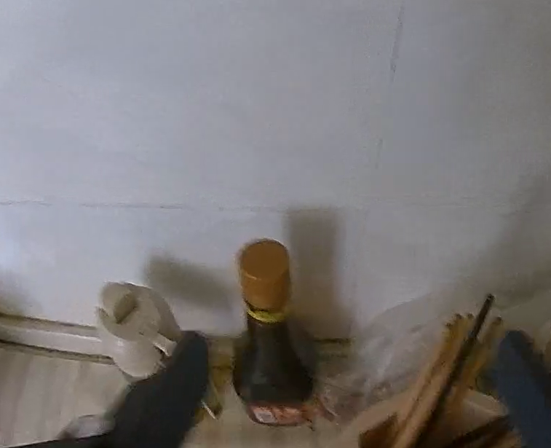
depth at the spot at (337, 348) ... 42.6cm
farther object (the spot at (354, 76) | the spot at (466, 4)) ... The spot at (354, 76)
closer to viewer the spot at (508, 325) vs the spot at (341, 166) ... The spot at (341, 166)
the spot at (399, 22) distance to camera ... 19.3cm
